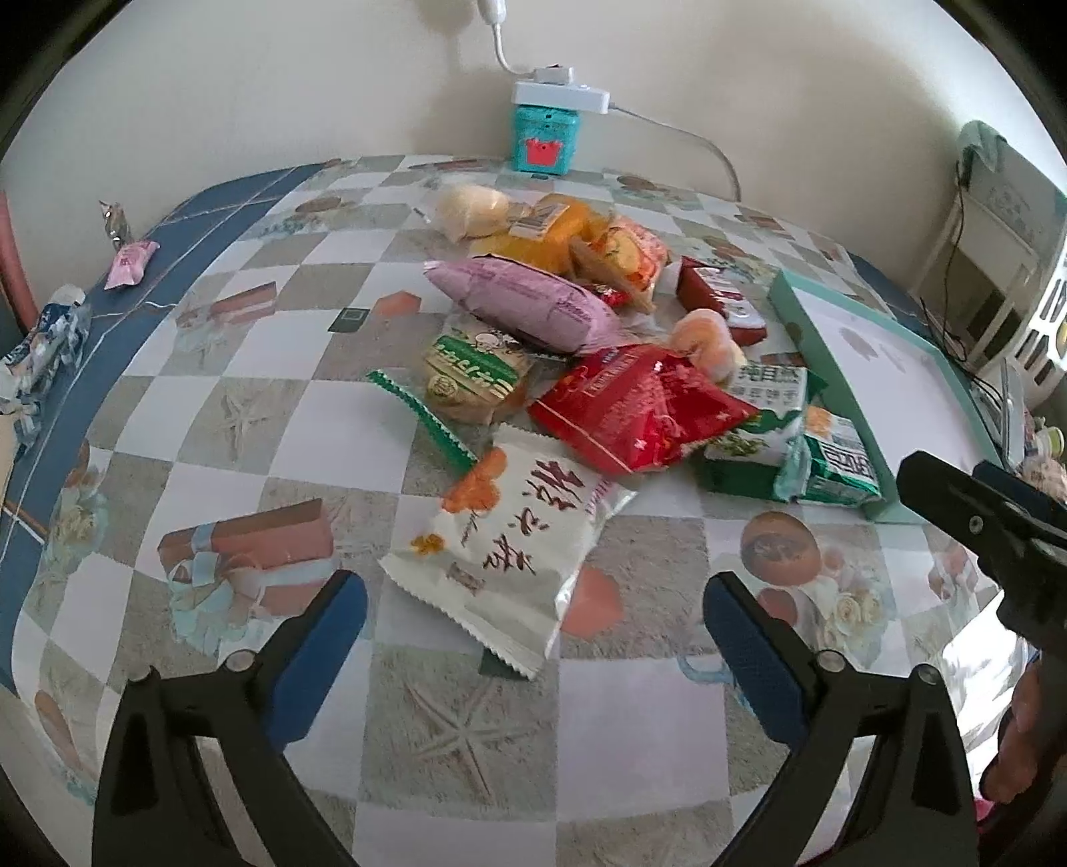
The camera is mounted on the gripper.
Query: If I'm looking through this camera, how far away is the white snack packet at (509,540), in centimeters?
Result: 14.0
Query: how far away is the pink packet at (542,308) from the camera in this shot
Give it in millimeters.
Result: 191
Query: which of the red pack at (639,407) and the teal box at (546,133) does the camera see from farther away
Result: teal box
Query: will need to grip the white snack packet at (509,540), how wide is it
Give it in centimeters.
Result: 5.5
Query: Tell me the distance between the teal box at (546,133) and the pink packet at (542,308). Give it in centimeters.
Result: 36.5
